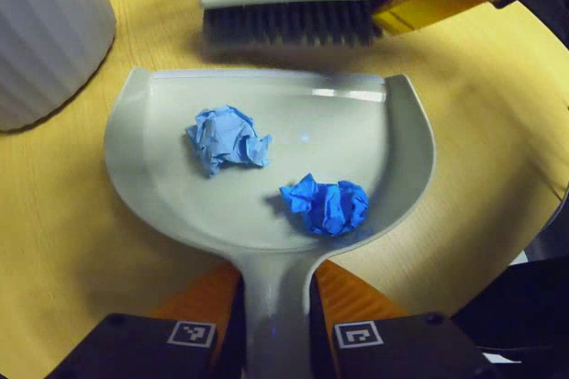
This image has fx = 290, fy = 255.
From end to end, how long is the dark blue paper ball @ (326, 205)?
My estimate is 0.042m.
At what distance from the camera does the grey dustpan @ (349, 124) appear?
0.174m from the camera.
How far does the grey broom @ (289, 11) lie from the point of view of this shot?
Maybe 0.154m.
What's the depth of the dark blue paper ball @ (326, 205) in this frame?
About 0.142m from the camera.
